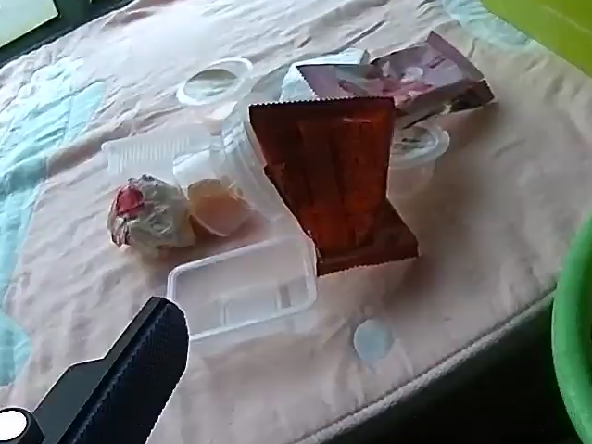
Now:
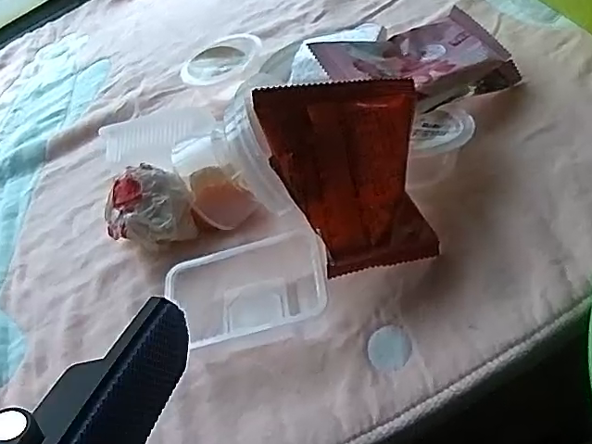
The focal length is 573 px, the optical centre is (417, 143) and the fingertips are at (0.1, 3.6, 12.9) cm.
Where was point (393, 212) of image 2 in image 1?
[375, 217]
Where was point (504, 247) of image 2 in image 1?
[476, 249]
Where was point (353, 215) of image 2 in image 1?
[339, 220]
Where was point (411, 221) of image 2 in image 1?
[392, 224]
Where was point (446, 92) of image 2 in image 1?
[423, 109]
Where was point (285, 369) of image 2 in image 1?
[277, 361]
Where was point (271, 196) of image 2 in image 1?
[266, 204]
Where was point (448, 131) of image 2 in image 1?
[426, 144]
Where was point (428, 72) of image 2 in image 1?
[407, 92]
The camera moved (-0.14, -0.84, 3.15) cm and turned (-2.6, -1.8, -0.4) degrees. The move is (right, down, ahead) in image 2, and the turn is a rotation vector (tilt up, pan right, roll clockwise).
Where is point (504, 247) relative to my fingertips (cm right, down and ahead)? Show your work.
Match in image 1: (476, 249)
Lens distortion: small
Without the rotation = (476, 249) rotated by (2.6, 1.8, 0.4) degrees = (493, 223)
Shift in y = 223 − 247 = -24 px
Pixels from centre = 223 − 143 = 80 px
Depth = (focal length × move down − pixels from centre × move ahead) / shift = (573 × (-0.84) − 80 × 3.15) / (-24) = (-481.32 − 252) / (-24) = -733.32 / (-24) = 30.6 cm
Right of the camera ≈ 4.7 cm
Down from the camera ≈ 5.7 cm
From the fingertips = (right, down, depth) − fingertips = (4.7, 5.7, 30.6) − (0.1, 3.6, 12.9) = (4.6, 2.1, 17.7) cm
Between the fingers? no
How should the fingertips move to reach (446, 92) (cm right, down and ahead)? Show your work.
Match in image 1: (423, 109)
Lens distortion: small
Without the rotation = (423, 109) rotated by (2.6, 1.8, 0.4) degrees = (441, 83)
Shift in y = 83 − 92 = -9 px, too small to triangulate
Depth by eye ≈ 34.5 cm
Right of the camera = (x − centre x) × depth / focal length = (446 − 417) × 34.5 / 573 = 1.7 cm
Down from the camera = (y − centre y) × depth / focal length = (92 − 143) × 34.5 / 573 = -3.1 cm
From the fingertips = (right, down, depth) − fingertips = (1.7, -3.1, 34.5) − (0.1, 3.6, 12.9) = (1.6, -6.7, 21.6) cm
Between the fingers? no
